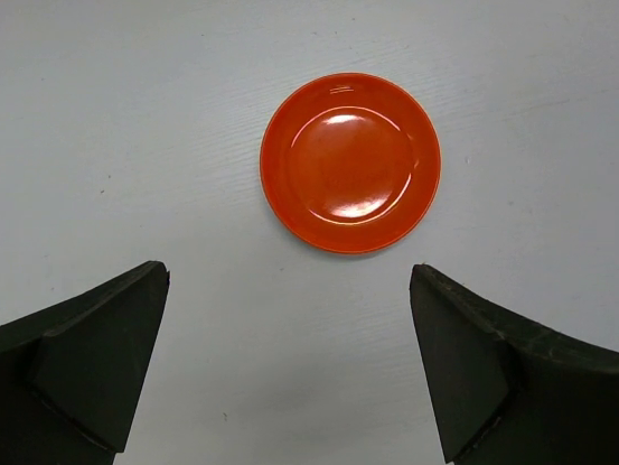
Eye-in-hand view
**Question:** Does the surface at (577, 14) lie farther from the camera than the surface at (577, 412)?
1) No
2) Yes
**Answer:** 2) Yes

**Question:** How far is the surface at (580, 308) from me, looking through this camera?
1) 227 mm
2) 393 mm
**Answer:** 2) 393 mm

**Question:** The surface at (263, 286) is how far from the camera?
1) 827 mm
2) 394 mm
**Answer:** 2) 394 mm

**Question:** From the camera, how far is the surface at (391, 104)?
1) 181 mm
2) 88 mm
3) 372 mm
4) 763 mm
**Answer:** 3) 372 mm

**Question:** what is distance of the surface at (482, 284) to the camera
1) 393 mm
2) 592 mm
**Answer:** 1) 393 mm

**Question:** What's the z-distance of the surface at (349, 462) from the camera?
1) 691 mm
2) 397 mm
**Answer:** 2) 397 mm

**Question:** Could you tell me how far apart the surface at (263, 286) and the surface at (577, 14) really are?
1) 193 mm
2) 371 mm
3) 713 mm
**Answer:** 2) 371 mm

